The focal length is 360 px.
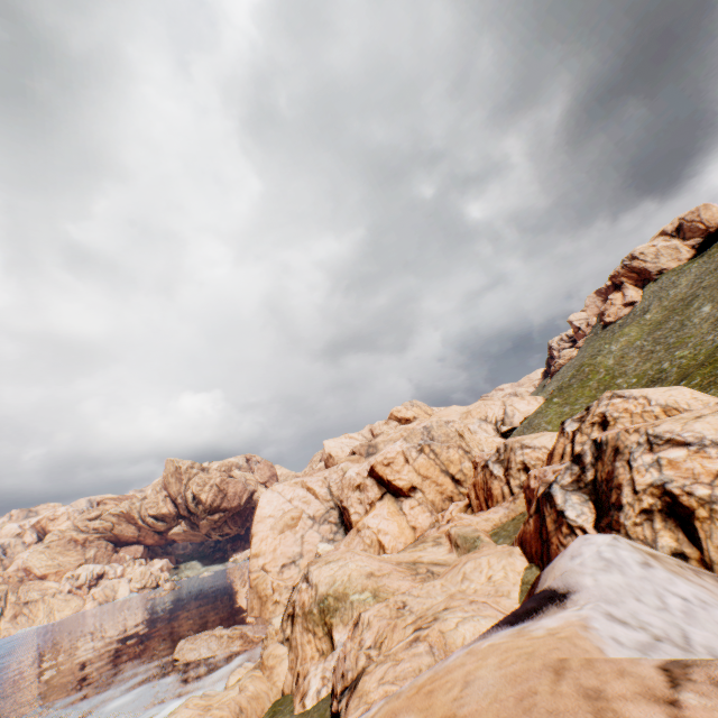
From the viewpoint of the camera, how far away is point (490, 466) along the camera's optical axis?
152 feet

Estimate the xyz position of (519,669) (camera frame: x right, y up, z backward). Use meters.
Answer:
(1.36, -2.63, -3.04)

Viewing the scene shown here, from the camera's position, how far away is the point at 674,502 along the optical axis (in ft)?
42.1

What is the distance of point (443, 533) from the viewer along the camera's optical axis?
36.8 metres

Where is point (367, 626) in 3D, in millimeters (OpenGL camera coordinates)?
(407, -12950, -17375)

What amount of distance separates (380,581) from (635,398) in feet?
76.2

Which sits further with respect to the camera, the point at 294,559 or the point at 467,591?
the point at 294,559

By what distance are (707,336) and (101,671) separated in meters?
98.0

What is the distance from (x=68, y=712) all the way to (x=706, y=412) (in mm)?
61452

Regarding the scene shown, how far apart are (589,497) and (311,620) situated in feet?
65.4

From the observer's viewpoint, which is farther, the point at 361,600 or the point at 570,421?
the point at 570,421

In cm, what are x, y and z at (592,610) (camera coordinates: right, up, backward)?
(253, -272, -388)

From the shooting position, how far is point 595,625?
11.8 ft

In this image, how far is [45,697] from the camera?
44656 millimetres

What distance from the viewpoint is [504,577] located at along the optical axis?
18312 millimetres

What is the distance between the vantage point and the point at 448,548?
109 ft

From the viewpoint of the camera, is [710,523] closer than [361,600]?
Yes

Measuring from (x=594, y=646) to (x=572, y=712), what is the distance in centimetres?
126

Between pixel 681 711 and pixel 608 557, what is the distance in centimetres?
344

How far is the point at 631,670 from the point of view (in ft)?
8.51

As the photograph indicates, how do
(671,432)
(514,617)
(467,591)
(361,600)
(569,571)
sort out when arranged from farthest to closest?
(361,600) > (467,591) > (671,432) > (569,571) > (514,617)

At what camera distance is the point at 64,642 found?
250 feet

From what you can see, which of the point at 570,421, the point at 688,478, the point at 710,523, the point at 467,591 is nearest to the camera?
the point at 710,523
